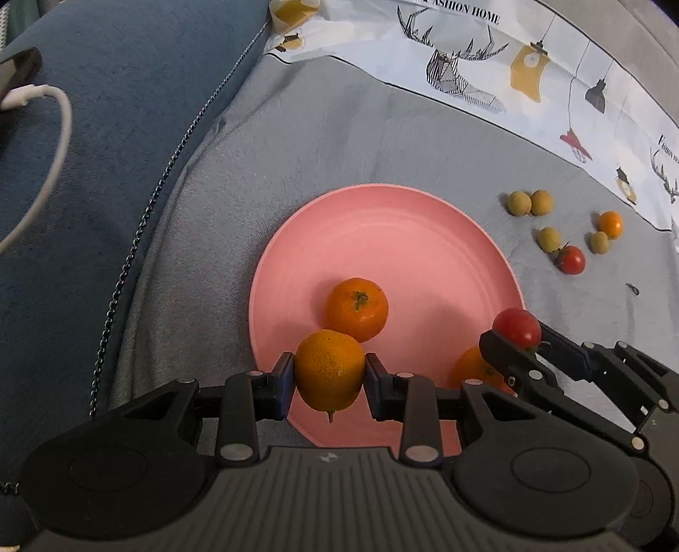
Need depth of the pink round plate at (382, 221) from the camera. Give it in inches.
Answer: Roughly 9.2 inches.
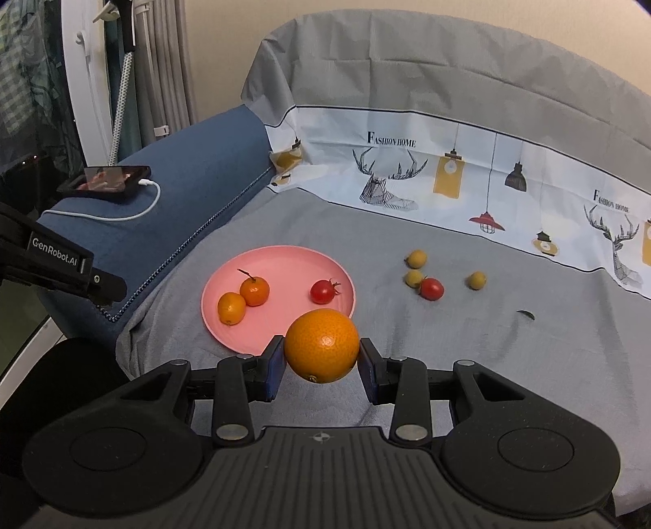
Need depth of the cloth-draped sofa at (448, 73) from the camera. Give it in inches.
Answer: Roughly 20.7 inches.
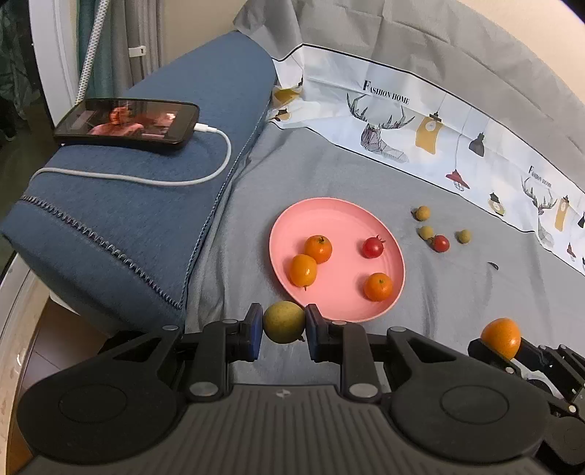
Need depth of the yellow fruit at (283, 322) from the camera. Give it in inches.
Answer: Roughly 4.9 inches.
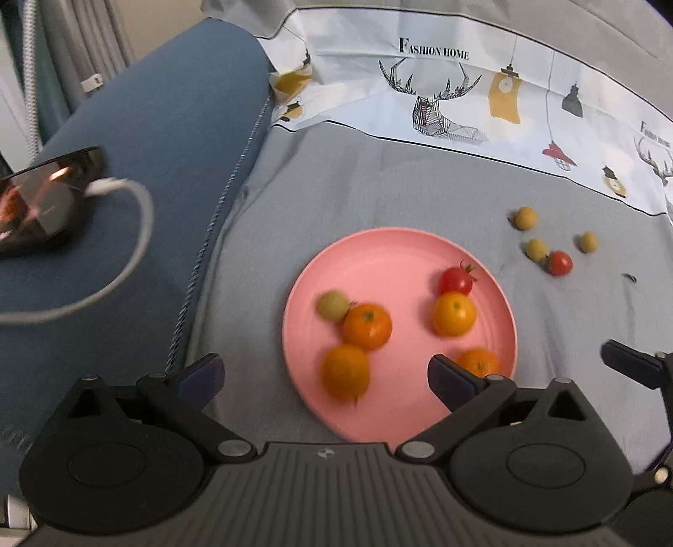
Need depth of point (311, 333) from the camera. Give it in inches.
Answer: Roughly 9.8 inches.
